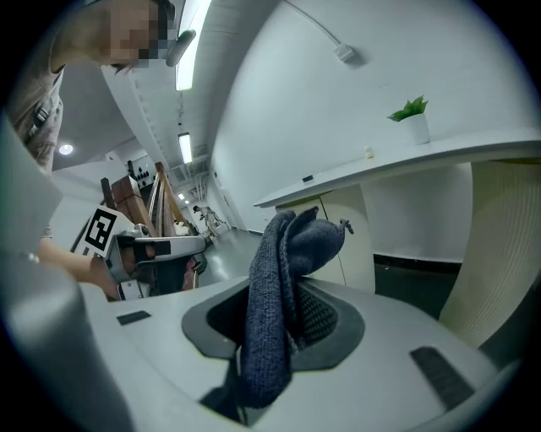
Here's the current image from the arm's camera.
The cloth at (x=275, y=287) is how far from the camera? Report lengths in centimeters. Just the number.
7.7
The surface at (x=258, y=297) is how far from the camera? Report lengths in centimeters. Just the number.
7.4
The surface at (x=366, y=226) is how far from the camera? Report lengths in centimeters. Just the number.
43.7
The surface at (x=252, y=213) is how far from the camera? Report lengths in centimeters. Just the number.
227.5
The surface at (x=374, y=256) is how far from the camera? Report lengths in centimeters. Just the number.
74.4
